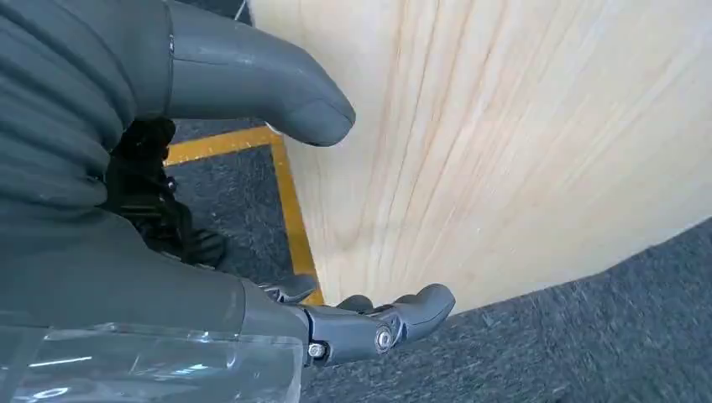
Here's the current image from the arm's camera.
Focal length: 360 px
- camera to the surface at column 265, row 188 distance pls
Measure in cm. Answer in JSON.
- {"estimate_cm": 75.5}
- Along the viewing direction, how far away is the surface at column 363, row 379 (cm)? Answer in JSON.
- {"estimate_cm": 66.2}
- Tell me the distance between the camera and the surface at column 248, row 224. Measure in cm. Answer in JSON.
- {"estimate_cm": 72.0}
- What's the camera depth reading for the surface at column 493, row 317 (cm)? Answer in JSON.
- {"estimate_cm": 71.8}
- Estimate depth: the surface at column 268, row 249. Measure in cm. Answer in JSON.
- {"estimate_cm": 70.1}
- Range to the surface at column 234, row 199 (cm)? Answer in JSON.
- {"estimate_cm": 74.3}
